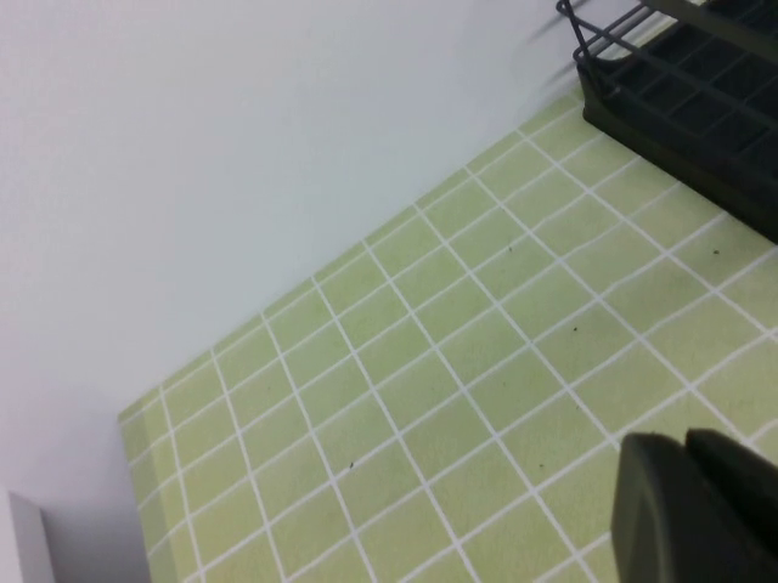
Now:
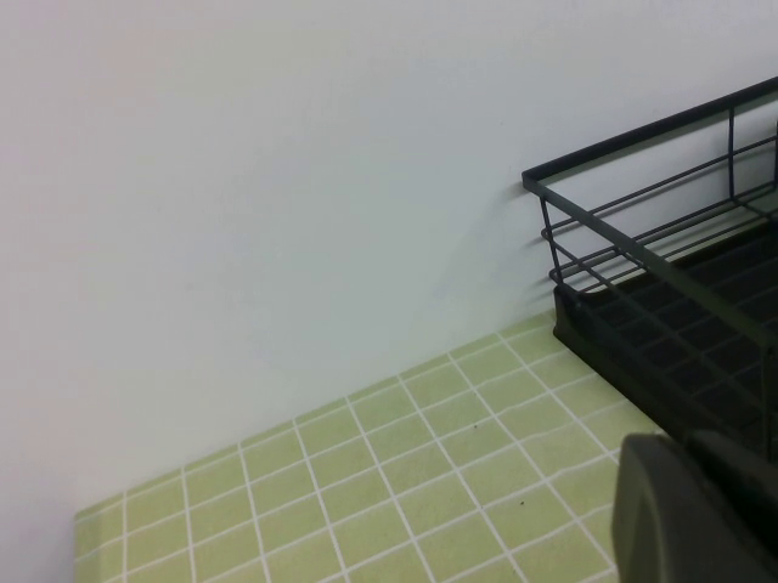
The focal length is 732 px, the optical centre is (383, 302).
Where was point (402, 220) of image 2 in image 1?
[379, 23]
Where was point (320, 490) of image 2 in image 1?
[356, 350]
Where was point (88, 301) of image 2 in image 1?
[45, 209]
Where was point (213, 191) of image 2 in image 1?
[141, 45]
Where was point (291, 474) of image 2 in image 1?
[322, 338]
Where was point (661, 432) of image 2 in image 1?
[726, 216]
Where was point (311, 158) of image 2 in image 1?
out of view
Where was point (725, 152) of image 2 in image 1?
out of view
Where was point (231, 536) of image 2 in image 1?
[276, 415]
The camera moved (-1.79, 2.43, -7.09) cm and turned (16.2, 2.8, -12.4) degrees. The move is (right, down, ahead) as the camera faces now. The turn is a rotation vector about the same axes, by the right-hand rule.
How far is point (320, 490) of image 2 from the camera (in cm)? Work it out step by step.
Match in image 1: (356, 350)
Lens distortion: small
Corrected for the turn = (356, 350) rotated by (-16.2, -2.8, 12.4) degrees = (284, 555)
Shift in y = 555 - 490 = 65 px
Pixels from centre = 555 - 302 = 253 px
Depth = (focal length * move down - pixels from centre * move ahead) / shift = (732 * 2.43 - 253 * (-7.09)) / 65 = (1778.76 - (-1793.77)) / 65 = 3572.53 / 65 = 55.0 cm
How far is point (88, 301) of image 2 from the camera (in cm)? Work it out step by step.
Match in image 1: (45, 209)
Lens distortion: small
Corrected for the turn = (45, 209) rotated by (-16.2, -2.8, 12.4) degrees = (10, 340)
Shift in x = 10 - 88 = -78 px
Pixels from centre = 10 - 383 = -373 px
Depth = (focal length * move right - pixels from centre * move ahead) / shift = (732 * (-1.79) - (-373) * (-7.09)) / (-78) = (-1310.28 - 2644.57) / (-78) = -3954.85 / (-78) = 50.7 cm
